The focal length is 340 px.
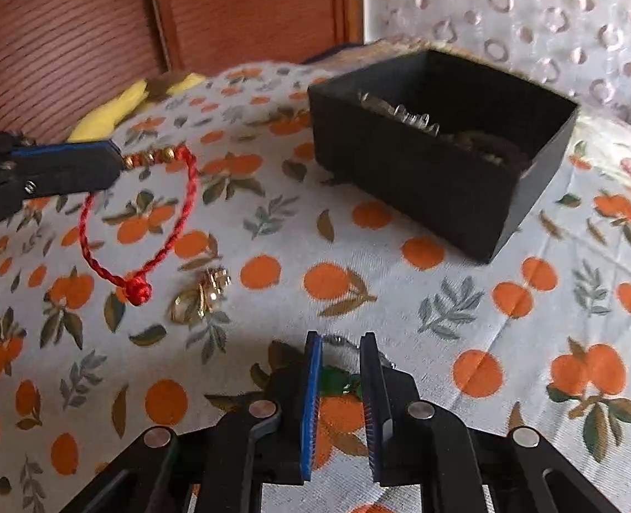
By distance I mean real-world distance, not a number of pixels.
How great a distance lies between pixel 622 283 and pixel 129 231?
0.991 feet

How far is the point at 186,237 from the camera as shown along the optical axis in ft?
0.621

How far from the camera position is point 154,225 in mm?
200

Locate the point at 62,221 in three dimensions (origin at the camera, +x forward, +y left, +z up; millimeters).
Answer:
(222, 209, 29)

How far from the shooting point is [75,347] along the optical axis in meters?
0.147

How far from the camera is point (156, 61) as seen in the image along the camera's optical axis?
728 mm

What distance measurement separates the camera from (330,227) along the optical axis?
18.1cm

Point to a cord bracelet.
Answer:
(143,224)

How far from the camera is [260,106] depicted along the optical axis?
29.5 centimetres

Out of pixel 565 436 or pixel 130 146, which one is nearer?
pixel 565 436

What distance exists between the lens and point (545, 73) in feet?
4.531

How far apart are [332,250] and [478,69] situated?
0.174 metres

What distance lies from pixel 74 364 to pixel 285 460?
0.141m

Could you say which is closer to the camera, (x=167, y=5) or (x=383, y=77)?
(x=383, y=77)

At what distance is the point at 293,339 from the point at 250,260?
0.051m

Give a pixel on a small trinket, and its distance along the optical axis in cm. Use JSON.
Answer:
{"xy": [201, 299], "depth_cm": 15.1}

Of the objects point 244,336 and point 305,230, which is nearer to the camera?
point 244,336

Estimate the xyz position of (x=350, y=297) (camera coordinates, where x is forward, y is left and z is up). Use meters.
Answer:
(0.151, -0.015, -0.018)

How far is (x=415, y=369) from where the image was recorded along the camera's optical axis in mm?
126
